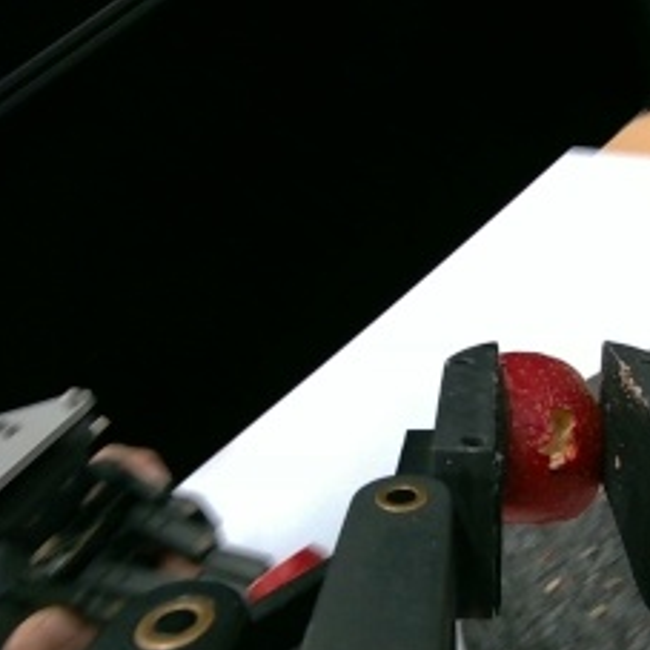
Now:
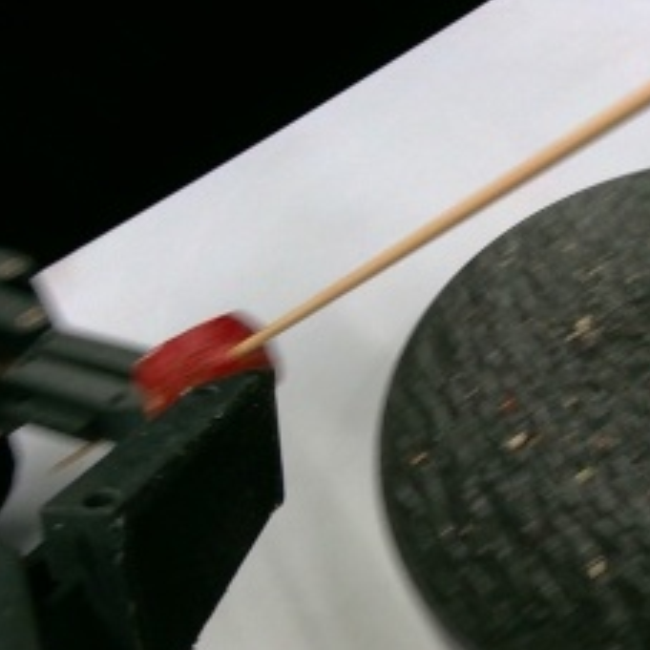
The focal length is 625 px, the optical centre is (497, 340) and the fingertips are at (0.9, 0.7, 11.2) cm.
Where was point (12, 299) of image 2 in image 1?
[193, 530]
